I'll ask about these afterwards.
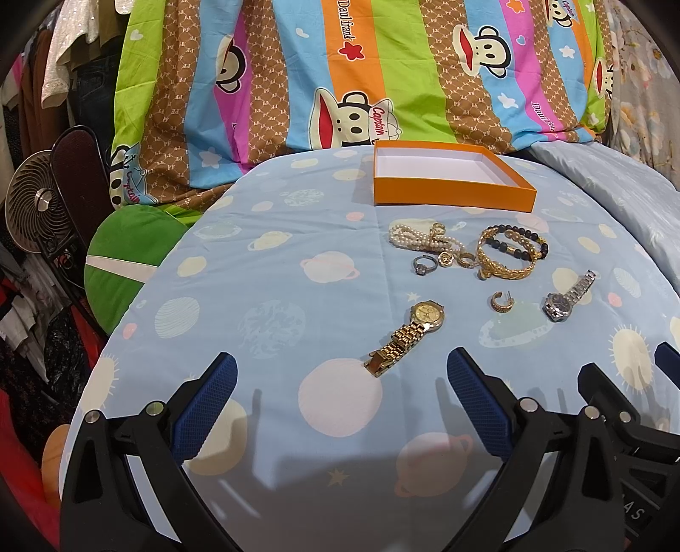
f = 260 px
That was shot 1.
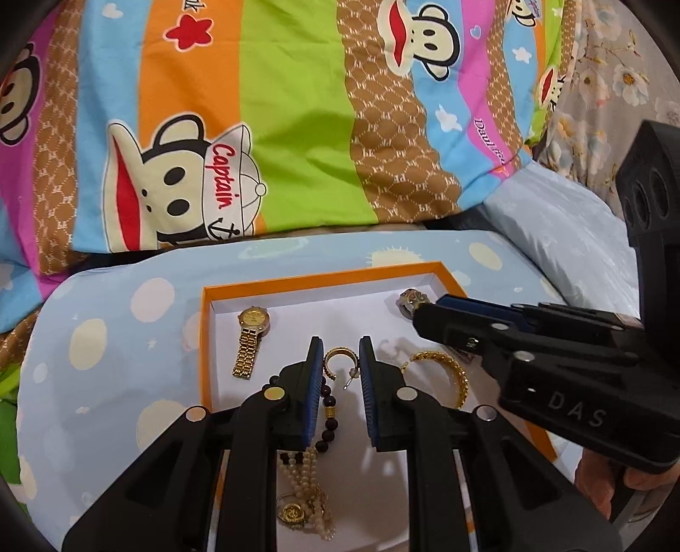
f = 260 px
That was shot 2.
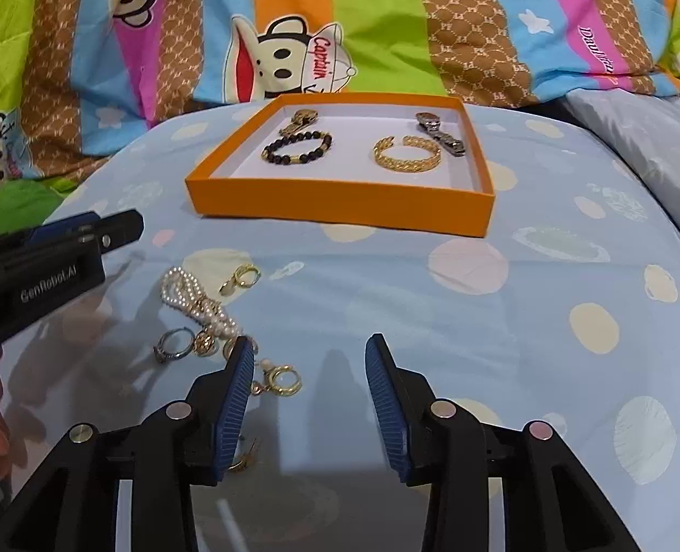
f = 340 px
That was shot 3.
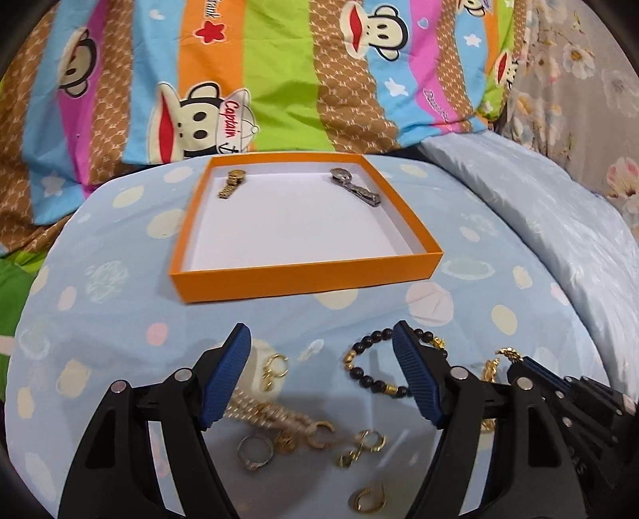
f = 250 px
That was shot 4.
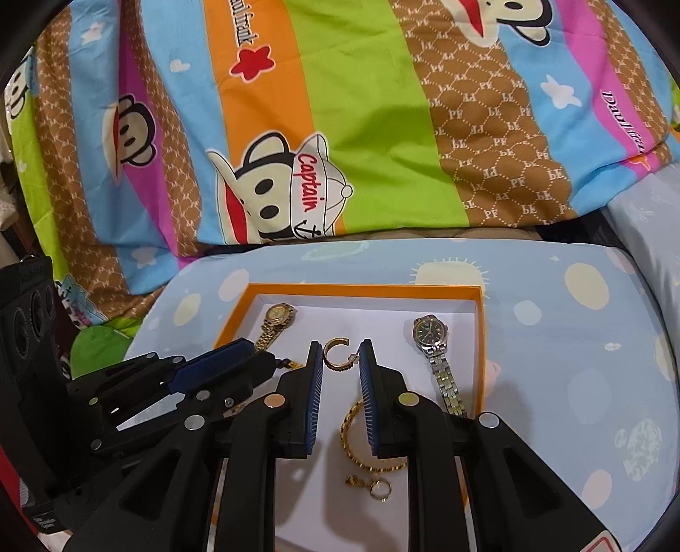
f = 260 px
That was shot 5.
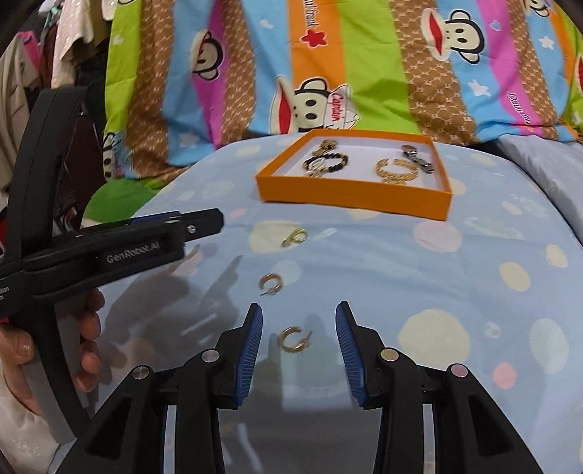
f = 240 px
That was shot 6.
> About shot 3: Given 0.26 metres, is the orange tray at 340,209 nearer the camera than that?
yes
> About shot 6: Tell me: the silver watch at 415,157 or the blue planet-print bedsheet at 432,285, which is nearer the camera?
blue planet-print bedsheet
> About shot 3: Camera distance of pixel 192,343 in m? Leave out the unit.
0.160
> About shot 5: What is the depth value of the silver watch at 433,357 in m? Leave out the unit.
0.169
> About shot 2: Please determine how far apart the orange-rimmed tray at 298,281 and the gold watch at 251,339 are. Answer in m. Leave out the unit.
0.056
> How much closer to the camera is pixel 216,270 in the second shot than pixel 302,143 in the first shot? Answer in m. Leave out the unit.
0.325
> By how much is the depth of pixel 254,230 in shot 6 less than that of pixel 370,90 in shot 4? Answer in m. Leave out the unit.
0.199
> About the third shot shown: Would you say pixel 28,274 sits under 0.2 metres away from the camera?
yes
